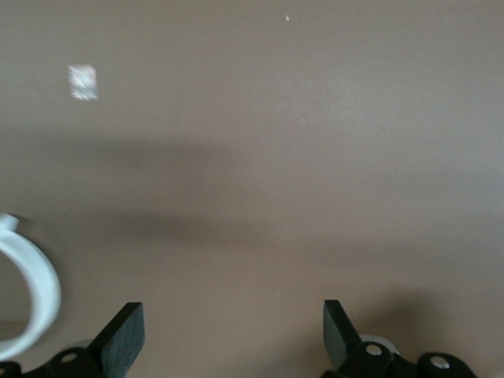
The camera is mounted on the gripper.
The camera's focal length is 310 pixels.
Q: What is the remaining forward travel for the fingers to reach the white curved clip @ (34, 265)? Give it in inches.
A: 6.6 inches from the fingertips.
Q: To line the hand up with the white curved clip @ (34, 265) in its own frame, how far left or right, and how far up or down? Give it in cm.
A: Go 23.3 centimeters left and 3.4 centimeters down.
